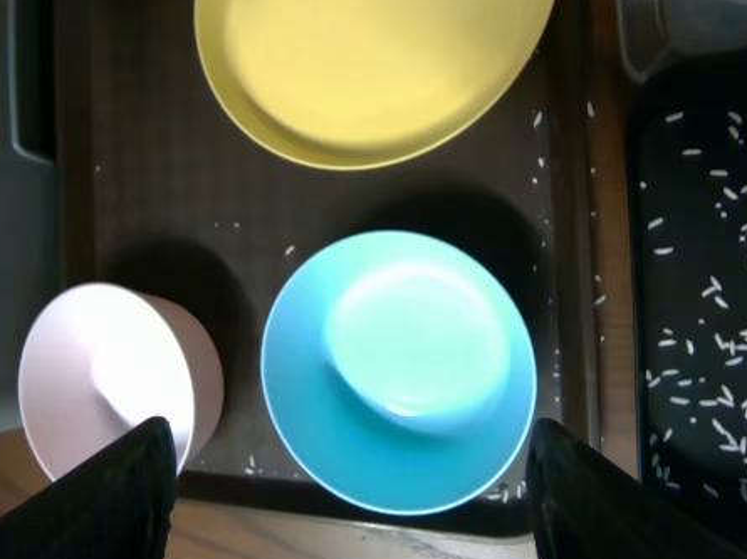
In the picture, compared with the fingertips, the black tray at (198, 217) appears higher.
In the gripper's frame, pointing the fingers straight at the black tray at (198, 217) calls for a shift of 8.6 centimetres left and 3.5 centimetres down.
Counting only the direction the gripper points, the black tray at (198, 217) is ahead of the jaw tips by 22.8 centimetres.
